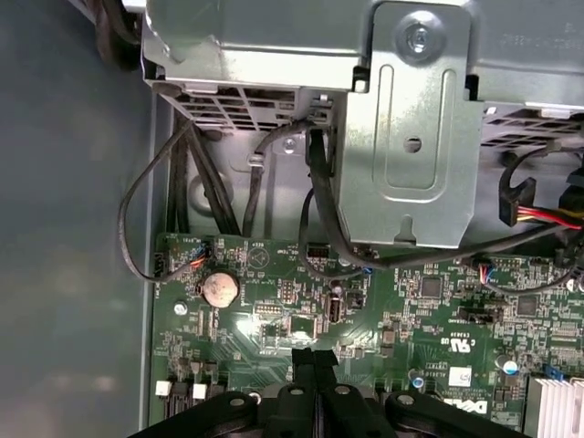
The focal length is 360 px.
Prompt: Camera distance of the metal drive cage at pixel (411, 119)?
Options: 0.070 m | 0.125 m
Response: 0.125 m

Prompt: i need the depth for the point at (50, 307)
Options: 0.249 m | 0.123 m
Response: 0.123 m

Prompt: Tell me how far into the scene the point at (549, 182) sits, measured from the camera.
Options: 0.388 m | 0.123 m | 0.219 m | 0.689 m
Response: 0.219 m

Prompt: Would the coin battery at pixel (219, 289) be more than 0.08 m from the camera in this shot?
Options: No | Yes
Response: Yes

Prompt: Compute the depth of the point at (397, 186) in camera coordinates.
Options: 0.126 m | 0.063 m | 0.031 m
Response: 0.126 m

Prompt: Which is closer: the point at (212, 413), the point at (493, 162)?
Options: the point at (212, 413) | the point at (493, 162)
Response: the point at (212, 413)

